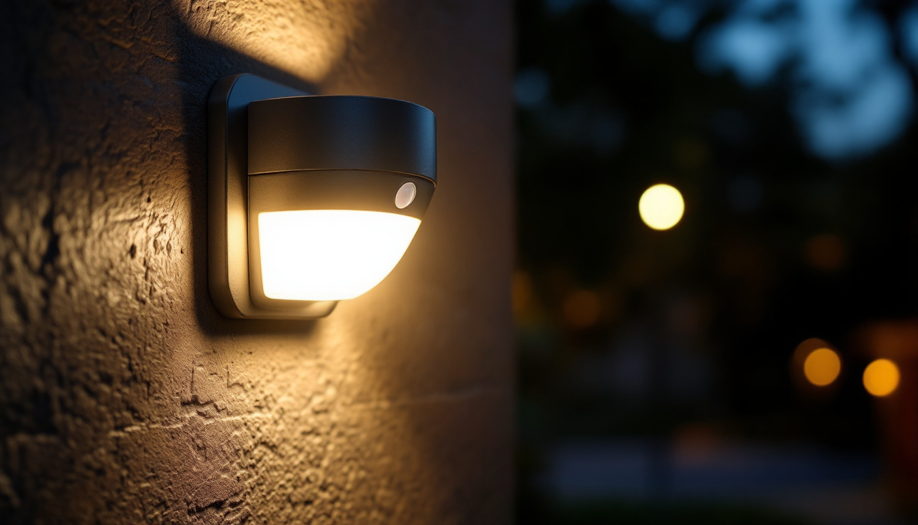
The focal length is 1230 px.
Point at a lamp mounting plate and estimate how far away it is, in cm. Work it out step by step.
Pixel: (237, 200)
Edge pixels: (227, 77), (250, 318)
Apparent size = sqrt((250 - 227)^2 + (318 - 77)^2) = 242 px
Physical size ≈ 17.1 cm
Depth = focal length * physical size / apparent size = 1230 * 17.1 / 242 = 86.9 cm
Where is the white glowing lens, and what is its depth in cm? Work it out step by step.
Pixel: (330, 252)
Edge pixels: (261, 261), (412, 237)
Apparent size = sqrt((412 - 261)^2 + (261 - 237)^2) = 153 px
Physical size ≈ 10.9 cm
Depth = focal length * physical size / apparent size = 1230 * 10.9 / 153 = 87.6 cm
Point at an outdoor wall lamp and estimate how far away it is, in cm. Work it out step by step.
Pixel: (310, 194)
Edge pixels: (215, 303), (393, 100)
Apparent size = sqrt((393 - 215)^2 + (303 - 100)^2) = 270 px
Physical size ≈ 19.1 cm
Depth = focal length * physical size / apparent size = 1230 * 19.1 / 270 = 87.0 cm
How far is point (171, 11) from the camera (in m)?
0.843
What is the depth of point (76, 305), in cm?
75.9
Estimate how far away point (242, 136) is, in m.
0.883
